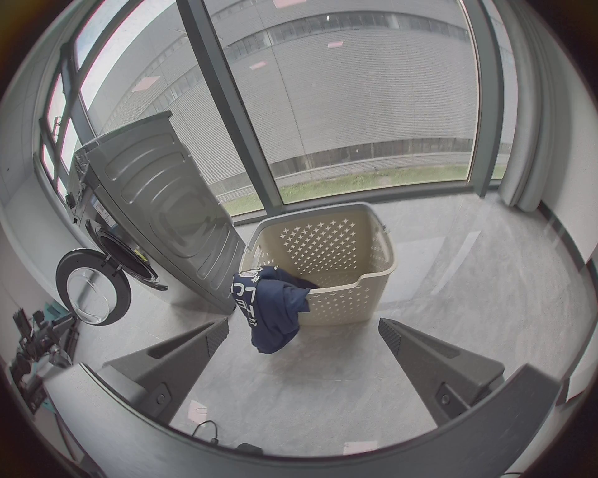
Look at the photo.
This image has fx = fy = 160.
> From this vantage point, how far off is the surface at (226, 190)? Round it. Say it as you would aloud.
one hundred twelve centimetres
> Straight-line distance, the surface at (189, 296) to the surface at (159, 317)? Round it. Say it as you would aloud.
fifty-nine centimetres
> Between the surface at (336, 231) and the surface at (218, 163), how much farther out is the latter? Round it. Say it as you would aloud.
forty-two centimetres
> Give me the depth of the surface at (159, 317). Round it. Say it as you would aloud.
seventy-nine centimetres
> Of the surface at (189, 296) and the surface at (421, 244), is the latter farther from the camera? (Y/N)
Y
> Say how far the surface at (421, 244) is from the surface at (169, 227). Round it. Say it as you would aloud.
one hundred seven centimetres
> Need depth of the surface at (169, 227) from the camera. Round it. Say it as you would aloud.
forty-five centimetres
